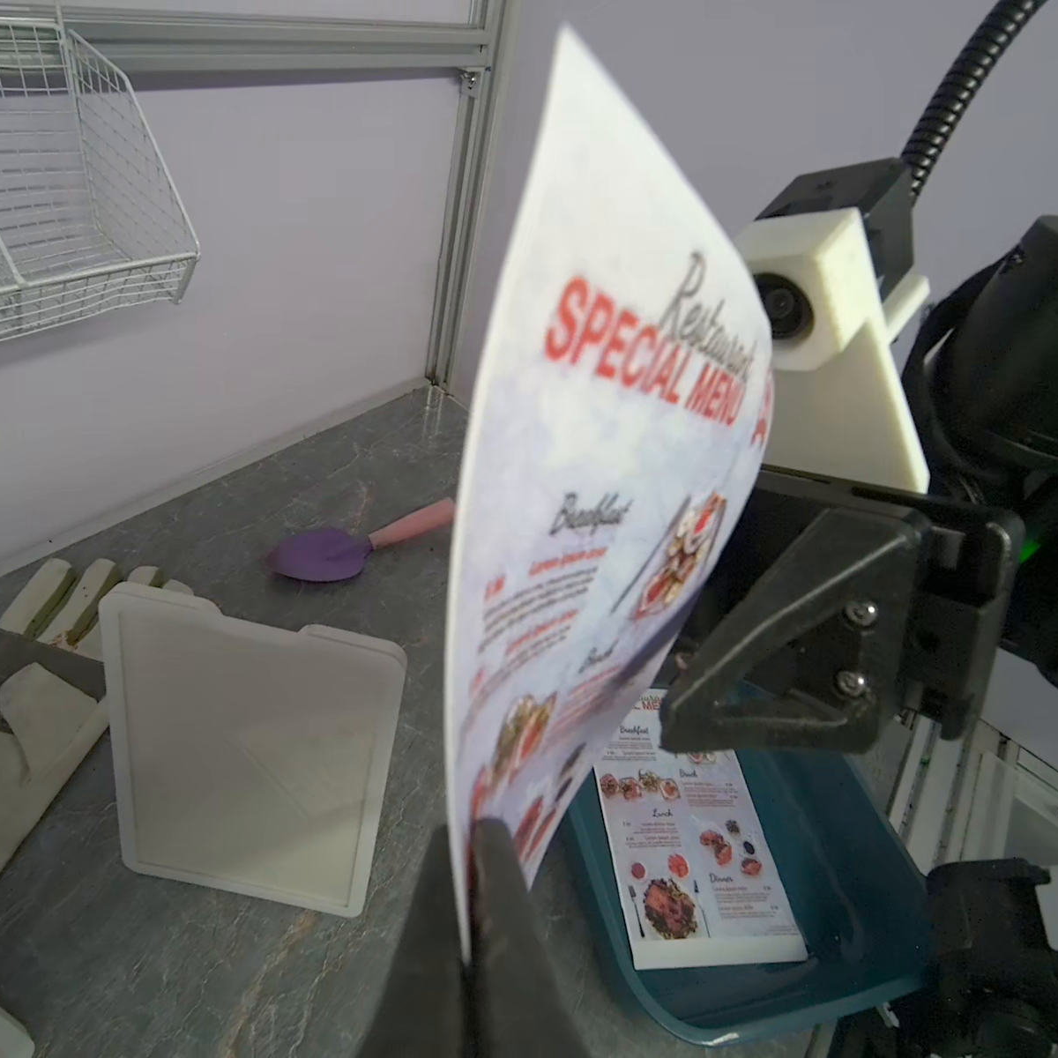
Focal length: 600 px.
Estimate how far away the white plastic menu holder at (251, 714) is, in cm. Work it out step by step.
Real span ≈ 16.6 cm
Opposite edges: (110, 722), (384, 780)
Span in the image = √((384 - 110)² + (780 - 722)²) = 280 px
Distance = focal length × real span / span in the image = 600 × 16.6 / 280 = 35.6 cm
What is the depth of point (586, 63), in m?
0.057
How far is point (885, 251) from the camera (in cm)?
16.0
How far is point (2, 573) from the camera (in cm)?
56.4
